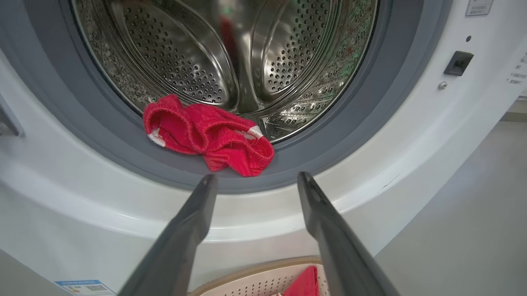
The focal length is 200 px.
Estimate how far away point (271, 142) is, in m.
0.276
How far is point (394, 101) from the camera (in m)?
0.185
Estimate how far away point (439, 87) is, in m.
0.184
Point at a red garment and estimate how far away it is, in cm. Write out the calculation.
Position in the image: (208, 137)
Edge pixels: (143, 111), (271, 161)
Size in the image = √((271 - 143)² + (161 - 111)²) = 137 px
Real size ≈ 13.9 cm
Distance = focal length × real size / size in the image = 200 × 13.9 / 137 = 20.3 cm
